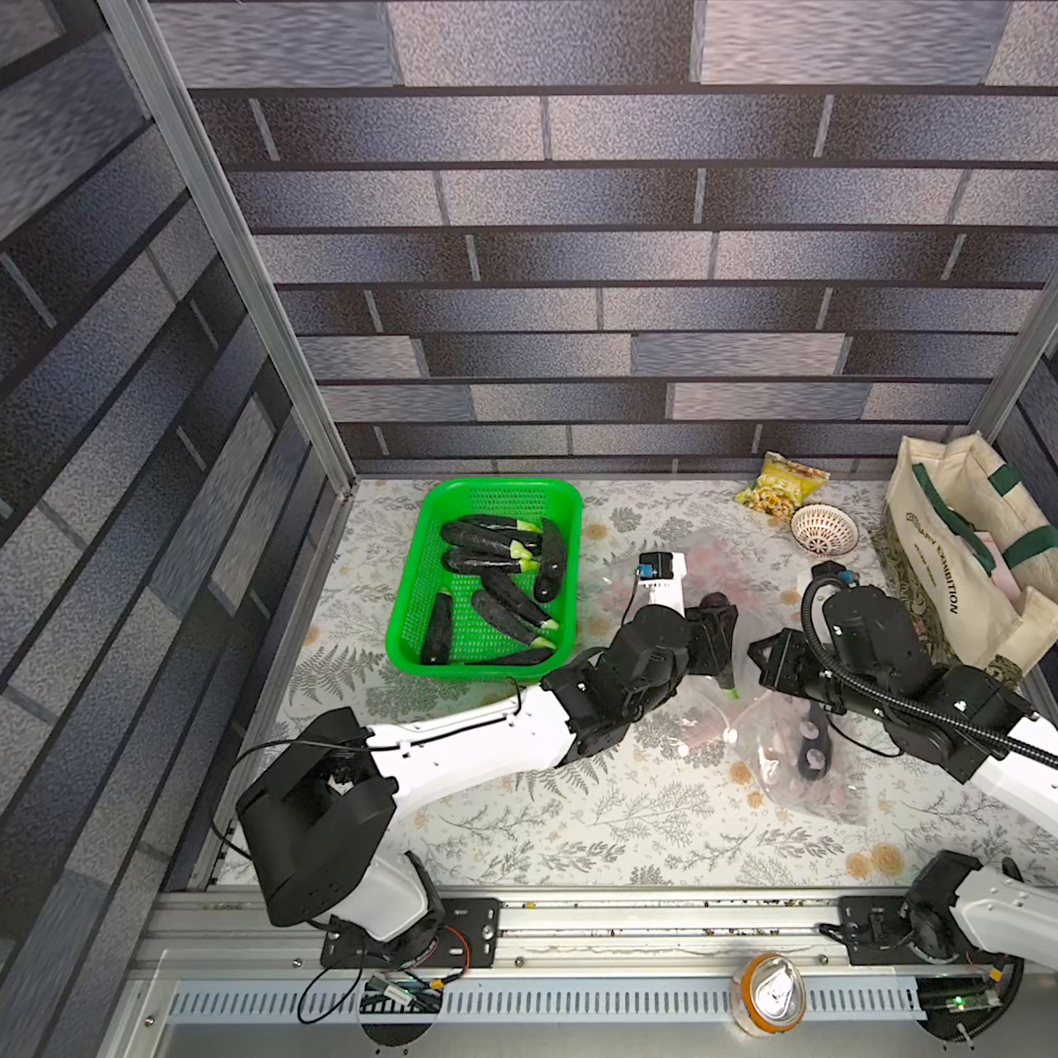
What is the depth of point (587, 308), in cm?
101.1
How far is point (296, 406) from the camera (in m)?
1.10
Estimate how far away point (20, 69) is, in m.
0.60
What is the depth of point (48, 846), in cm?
62.5
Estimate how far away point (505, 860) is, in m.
0.81
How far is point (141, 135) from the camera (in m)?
0.75
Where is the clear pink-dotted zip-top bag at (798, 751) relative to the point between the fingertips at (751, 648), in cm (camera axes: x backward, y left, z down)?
-9.3, -8.1, 15.3
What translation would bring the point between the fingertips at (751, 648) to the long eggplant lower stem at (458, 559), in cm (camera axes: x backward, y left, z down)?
-30.2, 42.3, -9.5
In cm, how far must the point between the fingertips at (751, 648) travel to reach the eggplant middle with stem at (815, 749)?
20.0
